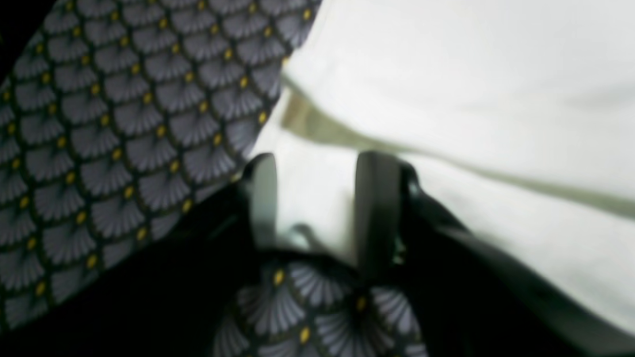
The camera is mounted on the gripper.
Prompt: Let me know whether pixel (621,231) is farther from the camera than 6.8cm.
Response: yep

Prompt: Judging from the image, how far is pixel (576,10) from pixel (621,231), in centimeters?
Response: 13cm

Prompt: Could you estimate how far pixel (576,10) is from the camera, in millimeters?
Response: 179mm

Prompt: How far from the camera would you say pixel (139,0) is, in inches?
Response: 9in

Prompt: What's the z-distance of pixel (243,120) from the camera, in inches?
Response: 7in

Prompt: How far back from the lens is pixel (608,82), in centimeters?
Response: 16cm

